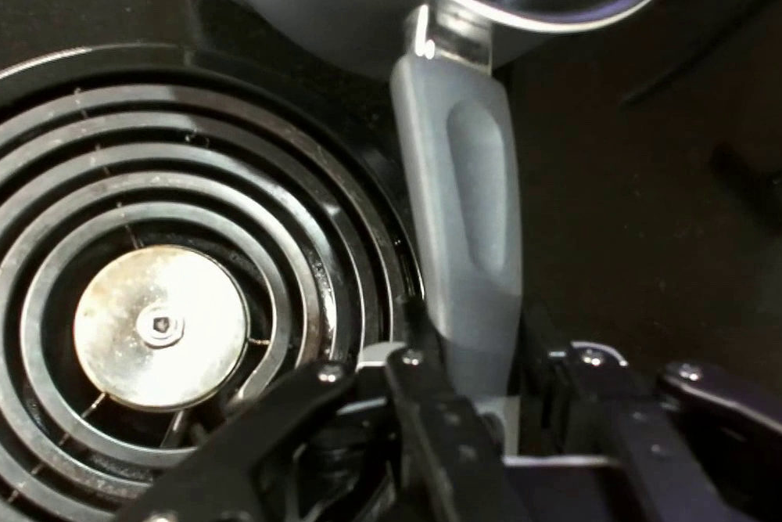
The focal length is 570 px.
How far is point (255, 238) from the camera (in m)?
0.226
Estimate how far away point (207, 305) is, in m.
0.216
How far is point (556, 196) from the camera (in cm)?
27.3
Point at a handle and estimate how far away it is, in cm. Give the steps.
Position in the image: (450, 102)
Endpoints: (443, 59), (497, 395)
Apparent size = sqrt((497 - 443)^2 + (395 - 59)^2) = 340 px
Physical size ≈ 9.4 cm
Depth = focal length * physical size / apparent size = 570 * 9.4 / 340 = 15.8 cm
